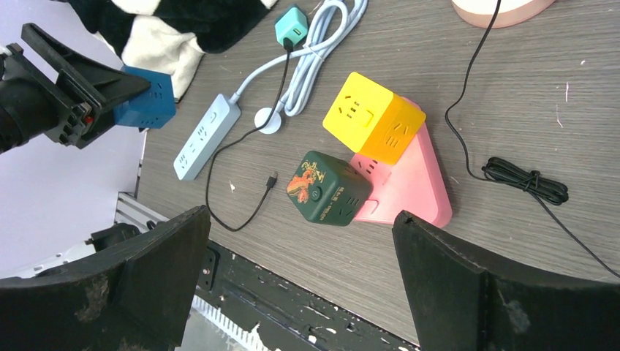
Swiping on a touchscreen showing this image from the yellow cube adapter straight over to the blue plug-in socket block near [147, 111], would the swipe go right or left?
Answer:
left
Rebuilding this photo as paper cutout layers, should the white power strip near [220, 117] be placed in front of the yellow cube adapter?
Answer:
no
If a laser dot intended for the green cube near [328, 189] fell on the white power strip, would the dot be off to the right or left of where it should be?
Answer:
left
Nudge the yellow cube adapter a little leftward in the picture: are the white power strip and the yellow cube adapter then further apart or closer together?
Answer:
closer together
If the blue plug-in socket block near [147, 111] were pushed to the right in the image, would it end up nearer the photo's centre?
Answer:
yes
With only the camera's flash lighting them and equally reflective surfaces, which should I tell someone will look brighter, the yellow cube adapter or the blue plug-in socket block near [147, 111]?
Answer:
the yellow cube adapter
